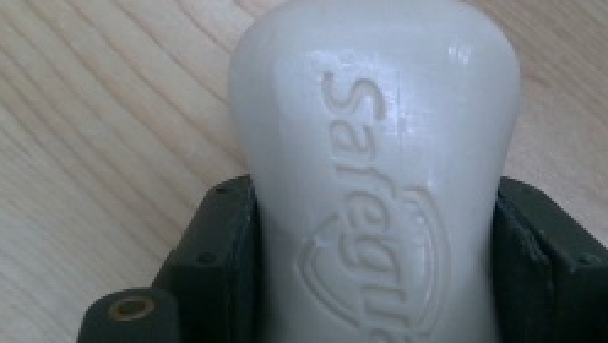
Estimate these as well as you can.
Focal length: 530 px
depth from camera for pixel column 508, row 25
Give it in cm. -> 11.5cm
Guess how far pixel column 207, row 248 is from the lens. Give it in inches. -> 2.8in
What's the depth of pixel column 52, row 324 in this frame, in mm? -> 115mm
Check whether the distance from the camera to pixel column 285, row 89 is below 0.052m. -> no
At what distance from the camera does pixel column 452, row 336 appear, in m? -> 0.070m
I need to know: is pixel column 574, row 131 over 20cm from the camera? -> no
